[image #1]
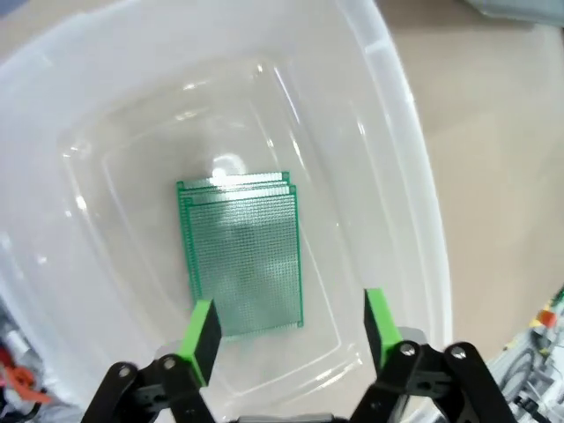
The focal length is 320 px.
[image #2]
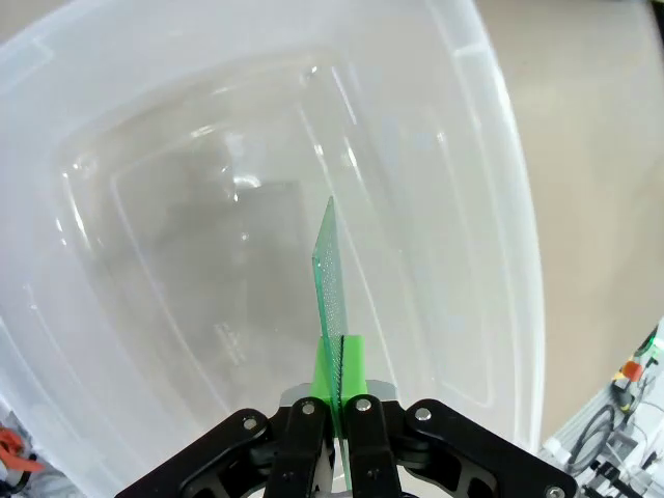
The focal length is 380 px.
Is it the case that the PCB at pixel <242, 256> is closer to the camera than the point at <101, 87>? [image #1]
no
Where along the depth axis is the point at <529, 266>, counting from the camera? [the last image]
6.0 inches
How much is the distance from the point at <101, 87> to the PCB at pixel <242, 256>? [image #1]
6.3 inches
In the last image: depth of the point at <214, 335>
8.5 inches
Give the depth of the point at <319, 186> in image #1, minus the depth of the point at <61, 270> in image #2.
2.7 inches
